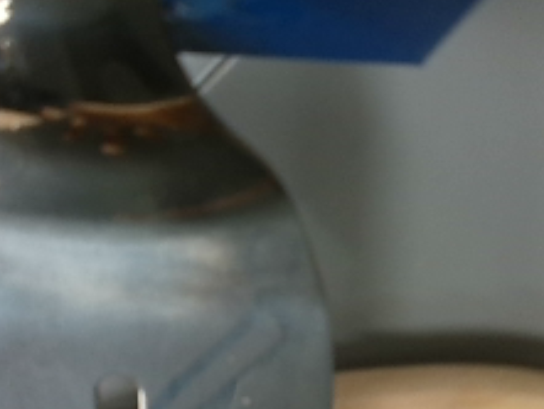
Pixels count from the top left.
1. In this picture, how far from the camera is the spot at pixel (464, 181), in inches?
5.0 in, roughly.
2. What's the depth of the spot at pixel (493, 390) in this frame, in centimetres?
I'd estimate 12.3 cm.
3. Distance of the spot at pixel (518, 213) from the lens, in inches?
Depth: 5.1 in.
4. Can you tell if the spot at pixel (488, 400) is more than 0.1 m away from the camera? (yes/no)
Yes.
